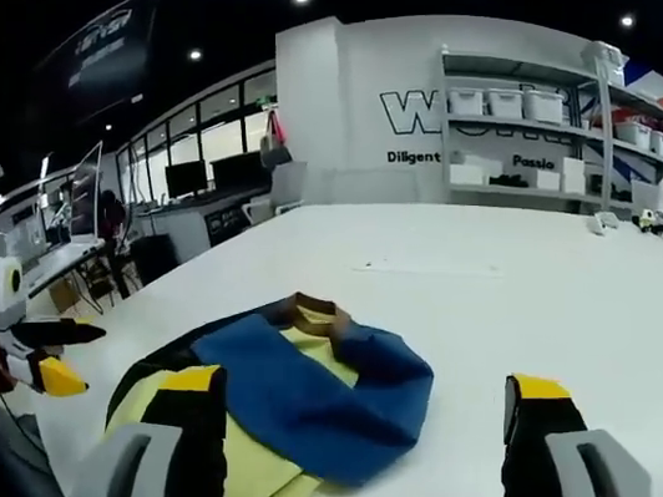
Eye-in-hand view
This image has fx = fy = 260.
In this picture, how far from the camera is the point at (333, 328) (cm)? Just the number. 27.5
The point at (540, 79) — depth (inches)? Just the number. 60.9
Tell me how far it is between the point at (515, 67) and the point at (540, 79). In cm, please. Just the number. 42.9
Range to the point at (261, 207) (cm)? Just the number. 238.1
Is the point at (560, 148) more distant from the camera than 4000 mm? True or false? false
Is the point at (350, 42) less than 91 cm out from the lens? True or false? false
